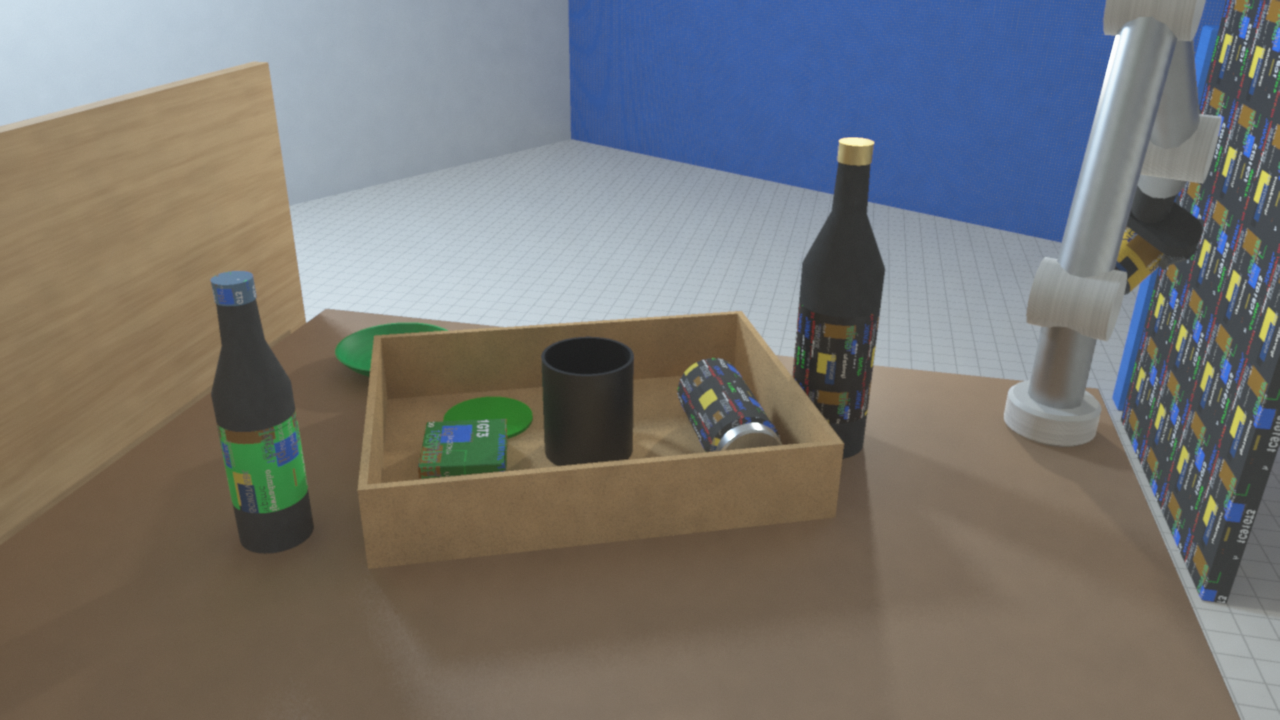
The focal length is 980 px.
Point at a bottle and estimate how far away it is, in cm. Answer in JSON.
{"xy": [257, 425], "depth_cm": 75.9}
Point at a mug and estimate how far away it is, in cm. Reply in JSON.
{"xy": [587, 401], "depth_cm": 89.0}
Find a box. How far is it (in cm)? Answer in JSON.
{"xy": [463, 448], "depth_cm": 90.6}
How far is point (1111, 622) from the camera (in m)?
0.743
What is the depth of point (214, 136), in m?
1.090
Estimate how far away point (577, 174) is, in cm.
436.0
